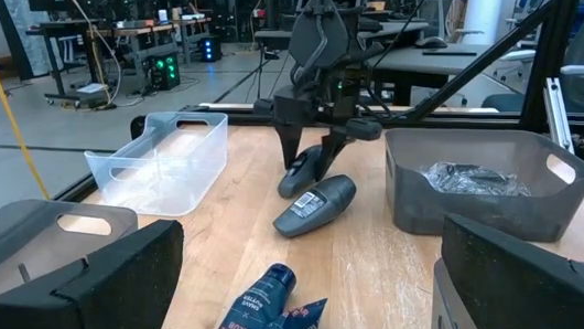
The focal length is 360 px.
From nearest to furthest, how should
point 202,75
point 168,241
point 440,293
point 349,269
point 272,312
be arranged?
point 168,241 < point 440,293 < point 272,312 < point 349,269 < point 202,75

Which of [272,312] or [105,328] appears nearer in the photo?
[105,328]

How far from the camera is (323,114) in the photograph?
463mm

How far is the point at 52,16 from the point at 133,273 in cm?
423.5

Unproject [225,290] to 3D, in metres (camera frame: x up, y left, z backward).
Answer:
(-0.118, 0.063, -0.332)

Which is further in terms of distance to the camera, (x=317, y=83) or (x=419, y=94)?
(x=419, y=94)

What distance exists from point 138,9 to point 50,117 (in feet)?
4.476

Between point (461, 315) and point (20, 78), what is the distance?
553.4 centimetres

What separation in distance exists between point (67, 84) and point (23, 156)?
1351mm

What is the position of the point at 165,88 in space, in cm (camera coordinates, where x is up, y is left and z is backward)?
(78.0, 130.5, -363.1)

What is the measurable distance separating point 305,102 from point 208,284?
234 millimetres

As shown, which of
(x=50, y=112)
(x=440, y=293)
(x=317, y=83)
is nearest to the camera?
(x=440, y=293)

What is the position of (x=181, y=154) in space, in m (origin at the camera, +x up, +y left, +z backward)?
(0.019, 0.197, -0.626)

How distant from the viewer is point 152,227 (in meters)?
0.091

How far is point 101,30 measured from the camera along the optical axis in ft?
11.144

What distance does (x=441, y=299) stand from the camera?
230 millimetres

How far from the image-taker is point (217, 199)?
0.492 m

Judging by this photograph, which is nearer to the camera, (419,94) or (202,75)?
(419,94)

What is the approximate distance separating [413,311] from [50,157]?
2.904 meters

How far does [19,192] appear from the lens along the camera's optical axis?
2.144 metres

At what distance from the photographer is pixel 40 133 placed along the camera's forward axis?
2944mm

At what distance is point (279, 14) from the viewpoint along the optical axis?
1219mm

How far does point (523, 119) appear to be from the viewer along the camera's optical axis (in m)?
0.682
